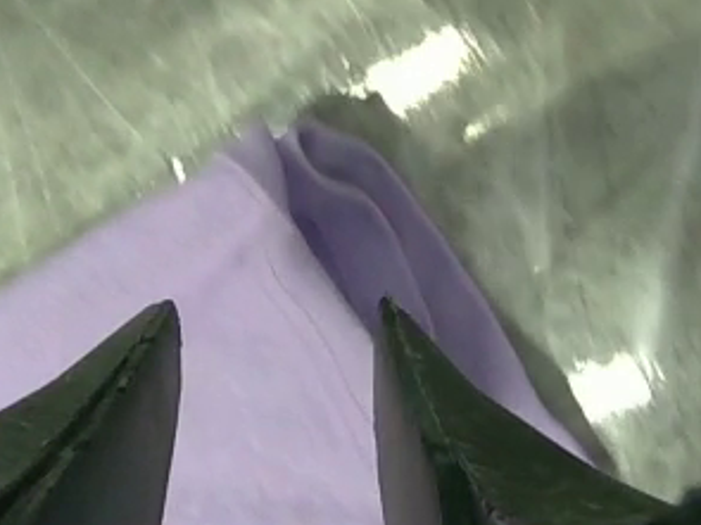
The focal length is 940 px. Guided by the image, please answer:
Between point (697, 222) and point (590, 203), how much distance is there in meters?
0.018

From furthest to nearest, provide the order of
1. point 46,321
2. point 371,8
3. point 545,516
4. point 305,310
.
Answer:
point 46,321 → point 305,310 → point 371,8 → point 545,516

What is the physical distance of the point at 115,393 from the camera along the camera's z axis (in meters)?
0.105

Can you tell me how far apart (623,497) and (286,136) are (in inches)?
4.91

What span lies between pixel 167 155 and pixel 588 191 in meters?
0.090

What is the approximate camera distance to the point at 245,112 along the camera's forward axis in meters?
0.191

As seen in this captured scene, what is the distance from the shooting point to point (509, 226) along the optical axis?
17.6 centimetres

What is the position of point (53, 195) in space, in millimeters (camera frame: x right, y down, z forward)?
(-71, -16, 219)

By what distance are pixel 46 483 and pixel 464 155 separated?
113 mm

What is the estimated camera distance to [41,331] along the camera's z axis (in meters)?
0.233

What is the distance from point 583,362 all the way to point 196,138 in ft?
0.298

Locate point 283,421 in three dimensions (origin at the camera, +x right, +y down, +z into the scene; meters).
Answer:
(-0.015, 0.035, 0.211)

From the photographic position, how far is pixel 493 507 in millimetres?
73

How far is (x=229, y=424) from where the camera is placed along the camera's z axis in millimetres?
217

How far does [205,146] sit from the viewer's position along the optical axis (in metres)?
0.197

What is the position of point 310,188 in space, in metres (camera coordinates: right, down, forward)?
(-0.008, -0.015, 0.187)

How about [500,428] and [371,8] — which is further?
[371,8]

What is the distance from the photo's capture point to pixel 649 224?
0.165m

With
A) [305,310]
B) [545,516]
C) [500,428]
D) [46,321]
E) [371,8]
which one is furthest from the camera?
[46,321]

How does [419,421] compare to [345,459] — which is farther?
[345,459]

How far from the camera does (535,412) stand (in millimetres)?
186

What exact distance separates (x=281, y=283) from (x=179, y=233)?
0.086 feet

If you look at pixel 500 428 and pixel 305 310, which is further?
pixel 305 310
